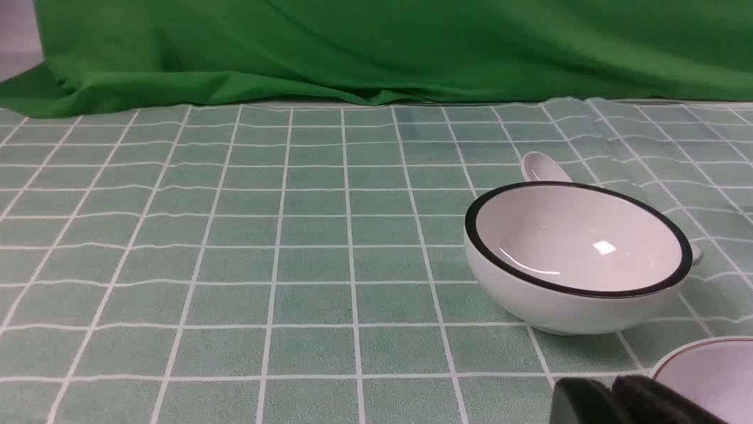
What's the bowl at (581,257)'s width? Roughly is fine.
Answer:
10 cm or so.
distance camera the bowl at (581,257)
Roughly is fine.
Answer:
I'd say 37 cm.
